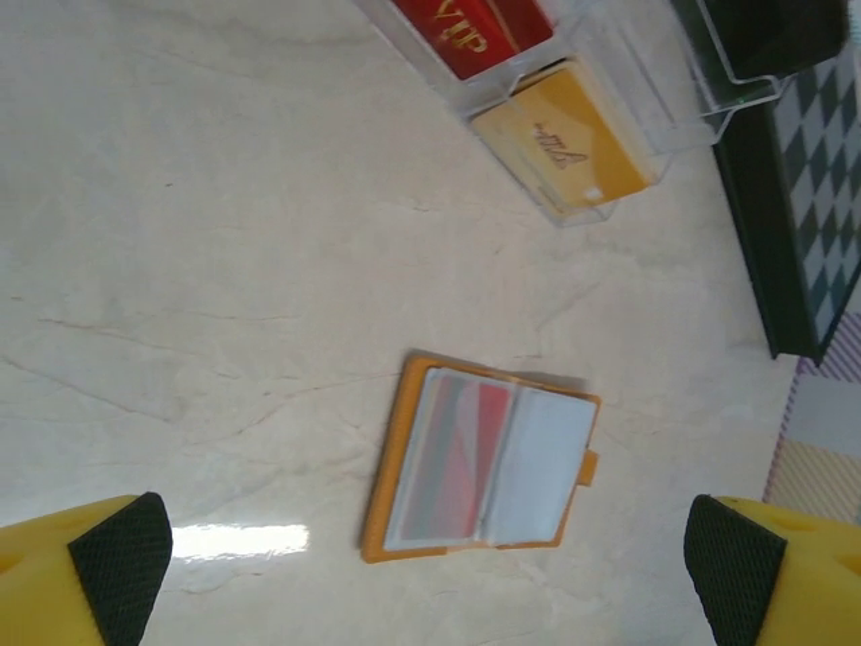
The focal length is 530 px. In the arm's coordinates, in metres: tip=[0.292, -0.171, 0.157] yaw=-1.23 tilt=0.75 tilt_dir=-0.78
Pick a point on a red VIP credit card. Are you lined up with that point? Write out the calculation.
Red VIP credit card: pixel (474, 34)
Going straight down, the gripper lands at: (187, 375)
Offset right in the image ≈ 0.116 m
Offset up in the image ≈ 0.137 m
Image right, in the arm's axes = (cos(yaw), sin(yaw)) = (cos(-1.23), sin(-1.23)) = (0.334, -0.942)
Image up, in the arm's axes = (-sin(yaw), cos(yaw)) = (0.942, 0.334)
Move = offset right × image right + offset up × image up = 0.116 × (0.334, -0.942) + 0.137 × (0.942, 0.334) = (0.168, -0.064) m
Goal = tip + move = (0.292, -0.171) + (0.168, -0.064) = (0.460, -0.235) m
Length of the move = √(0.168² + (-0.064)²) = 0.180 m
Lined up (within 0.02 m)? 0.180 ≥ 0.02, so no
